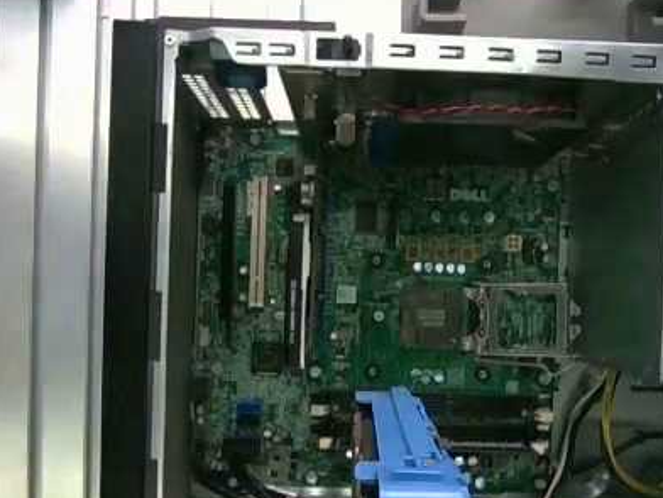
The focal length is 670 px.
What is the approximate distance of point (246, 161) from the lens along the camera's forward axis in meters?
0.465

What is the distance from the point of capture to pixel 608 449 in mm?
412

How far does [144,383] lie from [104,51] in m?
0.288

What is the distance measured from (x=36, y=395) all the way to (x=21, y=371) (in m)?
0.020

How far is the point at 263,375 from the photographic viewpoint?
1.480 feet

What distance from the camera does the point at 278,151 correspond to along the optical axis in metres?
0.465

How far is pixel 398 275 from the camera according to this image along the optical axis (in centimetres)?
45.4

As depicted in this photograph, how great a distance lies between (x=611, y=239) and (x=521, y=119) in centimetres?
11.2

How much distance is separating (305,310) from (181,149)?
10.9 cm

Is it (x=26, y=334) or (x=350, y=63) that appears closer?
(x=350, y=63)

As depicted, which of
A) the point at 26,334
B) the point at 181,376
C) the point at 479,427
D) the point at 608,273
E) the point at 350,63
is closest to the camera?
the point at 350,63

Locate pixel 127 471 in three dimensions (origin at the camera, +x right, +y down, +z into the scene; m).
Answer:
(-0.090, 0.099, 0.295)

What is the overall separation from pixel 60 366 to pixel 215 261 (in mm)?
136

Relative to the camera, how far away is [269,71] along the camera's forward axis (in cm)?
32.2

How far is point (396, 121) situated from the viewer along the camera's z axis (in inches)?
12.84

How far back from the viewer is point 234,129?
46.6cm

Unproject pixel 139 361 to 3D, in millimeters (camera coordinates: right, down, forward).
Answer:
(-85, 50, 299)

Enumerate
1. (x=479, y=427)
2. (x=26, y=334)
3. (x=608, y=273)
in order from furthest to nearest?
(x=26, y=334)
(x=479, y=427)
(x=608, y=273)

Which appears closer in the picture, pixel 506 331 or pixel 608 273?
pixel 608 273

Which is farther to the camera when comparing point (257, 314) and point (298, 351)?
point (257, 314)

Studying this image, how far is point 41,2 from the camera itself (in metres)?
0.500

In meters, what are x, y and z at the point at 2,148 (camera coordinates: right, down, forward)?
(-0.231, -0.070, 0.490)

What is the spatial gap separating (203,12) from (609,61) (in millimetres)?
298
